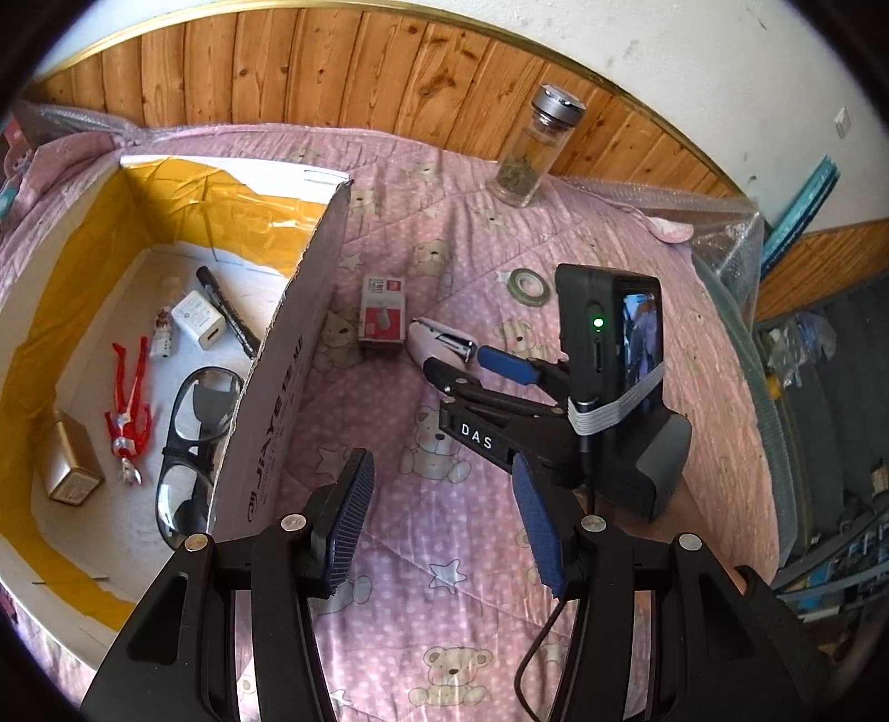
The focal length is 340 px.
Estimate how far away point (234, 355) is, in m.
0.24
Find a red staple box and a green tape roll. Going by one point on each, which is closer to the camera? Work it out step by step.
Red staple box: at (381, 313), depth ~ 28.0 cm
Green tape roll: at (528, 283), depth ~ 37.5 cm
Depths: 28.0 < 37.5
Closer: red staple box
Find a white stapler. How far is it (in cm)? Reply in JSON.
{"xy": [438, 341], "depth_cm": 27.6}
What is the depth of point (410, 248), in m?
0.34
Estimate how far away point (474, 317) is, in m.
0.33
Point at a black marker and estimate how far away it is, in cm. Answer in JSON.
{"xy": [228, 310], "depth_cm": 23.9}
